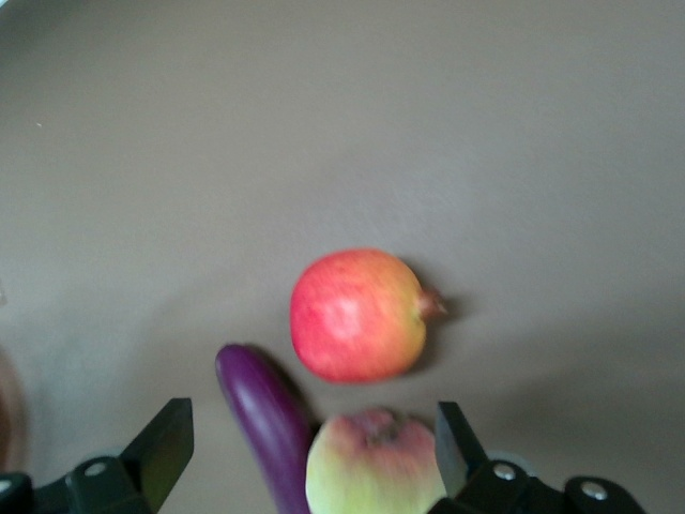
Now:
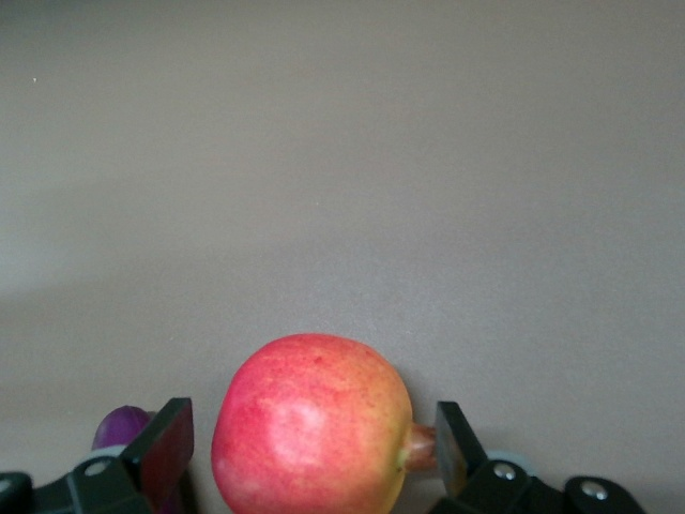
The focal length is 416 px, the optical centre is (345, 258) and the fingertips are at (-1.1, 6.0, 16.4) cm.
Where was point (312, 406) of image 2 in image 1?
[346, 300]
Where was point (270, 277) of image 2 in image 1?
[290, 222]
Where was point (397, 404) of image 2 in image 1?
[402, 281]
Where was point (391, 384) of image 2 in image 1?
[394, 270]
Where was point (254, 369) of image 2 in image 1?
[302, 289]
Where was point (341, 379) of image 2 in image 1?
[360, 277]
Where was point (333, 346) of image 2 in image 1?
[348, 257]
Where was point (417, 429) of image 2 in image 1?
[421, 292]
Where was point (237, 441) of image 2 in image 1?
[306, 336]
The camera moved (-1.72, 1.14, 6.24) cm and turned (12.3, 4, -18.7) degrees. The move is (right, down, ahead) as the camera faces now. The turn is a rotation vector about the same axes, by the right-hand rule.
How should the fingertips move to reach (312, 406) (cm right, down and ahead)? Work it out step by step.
Match in image 1: (346, 300)
Lens distortion: small
Corrected for the turn = (346, 300) rotated by (-12.3, -4, 18.7) degrees = (288, 385)
Shift in x = 288 − 312 = -24 px
Pixels from centre = 288 − 345 = -57 px
Depth = (focal length × move right − pixels from centre × move ahead) / shift = (416 × (-1.72) − (-57) × 6.24) / (-24) = (-715.52 − (-355.68)) / (-24) = -359.84 / (-24) = 15.0 cm
Right of the camera = (x − centre x) × depth / focal length = (312 − 345) × 15.0 / 416 = -1.2 cm
Down from the camera = (y − centre y) × depth / focal length = (406 − 258) × 15.0 / 416 = 5.3 cm
Offset = (right, down, depth) − fingertips = (-1.2, 5.3, 15.0) − (-1.1, 6.0, 16.4) = (-0.1, -0.7, -1.4) cm
If I closed now, would that point be between the fingertips? yes
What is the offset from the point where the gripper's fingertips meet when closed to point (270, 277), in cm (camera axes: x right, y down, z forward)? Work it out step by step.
Match in image 1: (290, 222)
Lens distortion: small
Corrected for the turn = (290, 222) rotated by (-12.3, -4, 18.7) degrees = (261, 289)
Shift in y = 289 − 277 = 12 px
Pixels from centre = 289 − 258 = 31 px
Depth = (focal length × move down − pixels from centre × move ahead) / shift = (416 × 1.14 − 31 × 6.24) / 12 = (474.24 − 193.44) / 12 = 280.8 / 12 = 23.4 cm
Right of the camera = (x − centre x) × depth / focal length = (270 − 345) × 23.4 / 416 = -4.2 cm
Down from the camera = (y − centre y) × depth / focal length = (277 − 258) × 23.4 / 416 = 1.1 cm
Offset = (right, down, depth) − fingertips = (-4.2, 1.1, 23.4) − (-1.1, 6.0, 16.4) = (-3.1, -4.9, 7.0) cm
If I closed now, would that point be between the fingertips? no
